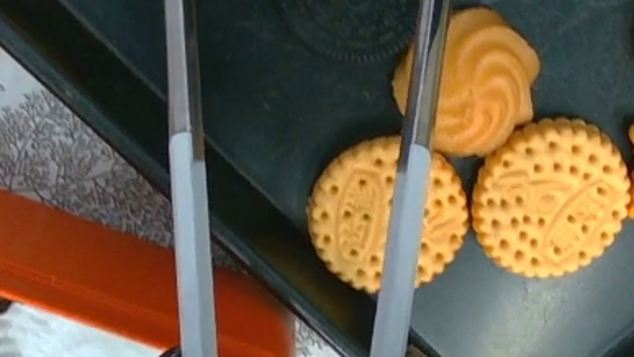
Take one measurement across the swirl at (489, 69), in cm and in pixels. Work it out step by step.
True span: about 4.0 cm
Endpoints: (479, 155), (497, 14)
Apparent span = sqrt((497 - 479)^2 + (155 - 14)^2) = 142 px
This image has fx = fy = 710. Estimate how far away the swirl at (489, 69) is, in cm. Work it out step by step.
Depth = focal length * true span / apparent span = 710 * 4.0 / 142 = 20.0 cm
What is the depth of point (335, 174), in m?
0.210
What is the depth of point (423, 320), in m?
0.240
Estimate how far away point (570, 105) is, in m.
0.213
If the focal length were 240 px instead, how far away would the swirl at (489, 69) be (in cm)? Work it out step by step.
Depth = focal length * true span / apparent span = 240 * 4.0 / 142 = 6.8 cm
